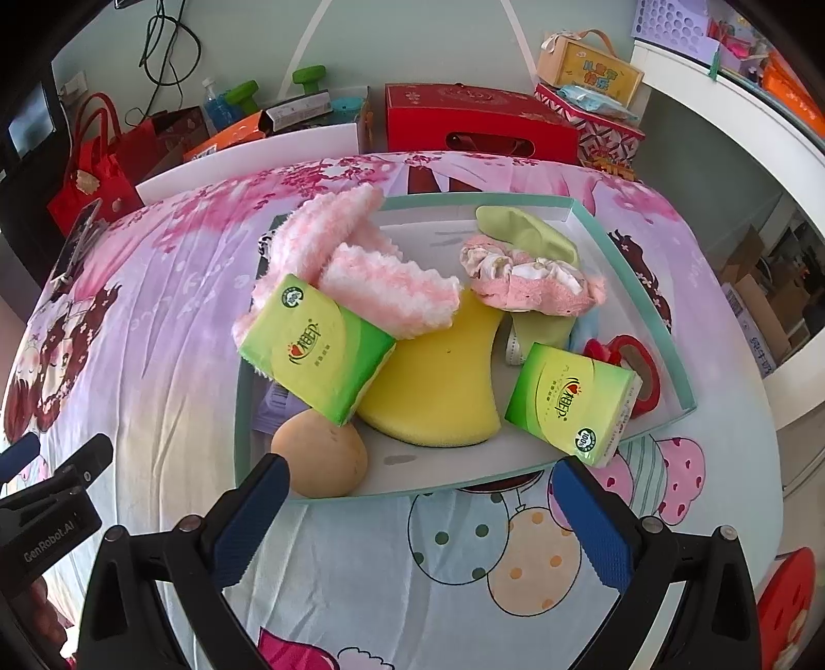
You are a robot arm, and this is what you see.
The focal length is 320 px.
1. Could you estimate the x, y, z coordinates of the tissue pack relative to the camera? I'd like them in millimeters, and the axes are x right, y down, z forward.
(-45, -7, 137)
